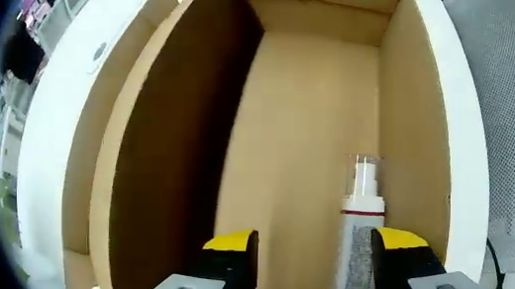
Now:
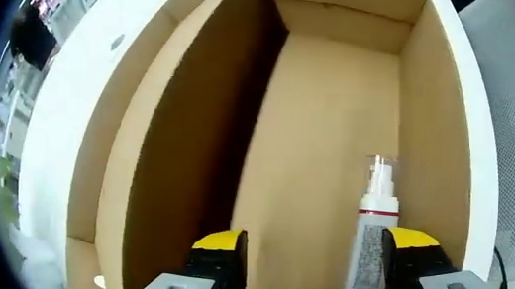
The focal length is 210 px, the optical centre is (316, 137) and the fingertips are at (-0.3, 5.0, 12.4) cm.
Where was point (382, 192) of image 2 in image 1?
[366, 191]
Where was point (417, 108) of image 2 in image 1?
[396, 102]
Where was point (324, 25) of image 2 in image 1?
[300, 21]
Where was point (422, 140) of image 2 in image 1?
[402, 136]
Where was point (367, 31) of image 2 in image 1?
[345, 24]
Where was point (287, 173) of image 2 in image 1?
[267, 175]
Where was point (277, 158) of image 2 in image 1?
[256, 160]
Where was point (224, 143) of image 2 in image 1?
[202, 148]
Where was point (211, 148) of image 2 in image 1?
[188, 155]
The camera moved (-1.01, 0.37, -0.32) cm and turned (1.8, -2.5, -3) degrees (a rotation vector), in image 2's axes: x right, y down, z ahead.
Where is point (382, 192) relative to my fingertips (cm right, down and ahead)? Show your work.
Match in image 1: (366, 191)
Lens distortion: too large to triangulate
Depth by eye: about 13.6 cm
Right of the camera: about 4.5 cm
Down from the camera: about 3.8 cm
From the fingertips = (right, down, depth) - fingertips = (4.5, 3.8, 13.6) - (-0.3, 5.0, 12.4) = (4.8, -1.2, 1.2) cm
Would closing now pinch that exact spot? maybe
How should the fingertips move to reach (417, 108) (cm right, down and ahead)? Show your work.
Match in image 1: (396, 102)
Lens distortion: small
With the camera's turn undone = (396, 102) rotated by (-1.8, 2.5, 3) degrees = (408, 113)
Disparity in x = 408 - 417 = -9 px, too small to triangulate
Depth by eye: about 14.9 cm
Right of the camera: about 7.9 cm
Down from the camera: about -2.3 cm
From the fingertips = (right, down, depth) - fingertips = (7.9, -2.3, 14.9) - (-0.3, 5.0, 12.4) = (8.2, -7.3, 2.5) cm
Would closing now pinch that exact spot? no
